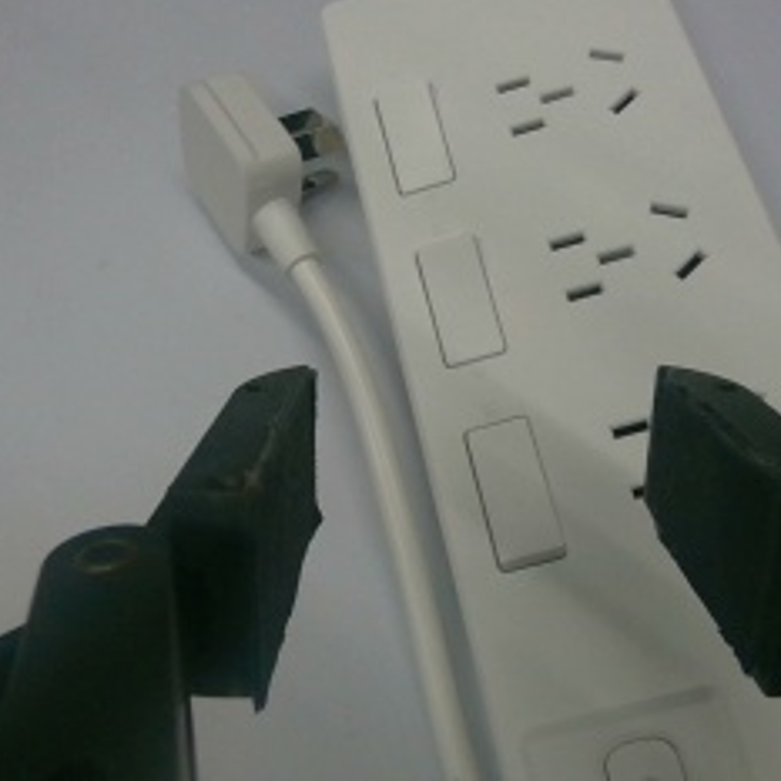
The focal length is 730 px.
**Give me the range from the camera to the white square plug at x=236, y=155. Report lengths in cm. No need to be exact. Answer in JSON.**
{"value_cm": 17}

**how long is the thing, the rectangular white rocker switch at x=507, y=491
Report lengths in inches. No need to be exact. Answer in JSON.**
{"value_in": 1}

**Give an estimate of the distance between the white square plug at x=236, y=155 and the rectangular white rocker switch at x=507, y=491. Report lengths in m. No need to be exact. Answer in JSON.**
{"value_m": 0.10}

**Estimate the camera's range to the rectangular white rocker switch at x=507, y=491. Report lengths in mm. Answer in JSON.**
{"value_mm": 146}

